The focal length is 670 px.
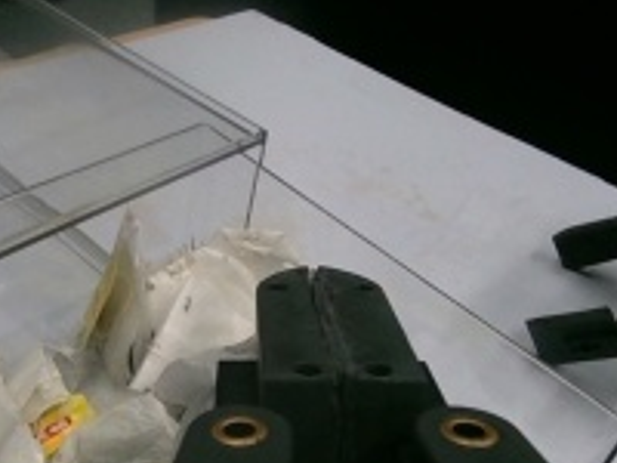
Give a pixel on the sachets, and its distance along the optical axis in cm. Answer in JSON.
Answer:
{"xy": [195, 319], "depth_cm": 20.3}

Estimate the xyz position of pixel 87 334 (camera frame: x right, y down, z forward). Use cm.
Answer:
(-7.4, 3.5, 21.6)

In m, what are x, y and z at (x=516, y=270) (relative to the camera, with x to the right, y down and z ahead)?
(0.116, 0.022, 0.387)

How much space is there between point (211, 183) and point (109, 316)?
0.055 m

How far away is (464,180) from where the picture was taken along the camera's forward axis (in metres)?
0.453

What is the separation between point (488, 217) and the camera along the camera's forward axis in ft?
1.394

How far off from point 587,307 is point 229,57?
0.319 metres

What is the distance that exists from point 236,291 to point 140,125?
0.084 meters

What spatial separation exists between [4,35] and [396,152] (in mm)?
260

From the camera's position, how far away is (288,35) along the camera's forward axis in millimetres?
589

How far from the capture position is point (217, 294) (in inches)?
8.38

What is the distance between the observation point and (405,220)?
40.2 centimetres

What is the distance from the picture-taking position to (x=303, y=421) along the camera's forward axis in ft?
0.262

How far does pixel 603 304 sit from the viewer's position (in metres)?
0.380

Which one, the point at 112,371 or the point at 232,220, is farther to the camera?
the point at 232,220

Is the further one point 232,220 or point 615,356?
point 615,356

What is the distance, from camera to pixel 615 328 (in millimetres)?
305

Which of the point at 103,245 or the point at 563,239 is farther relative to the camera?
the point at 563,239
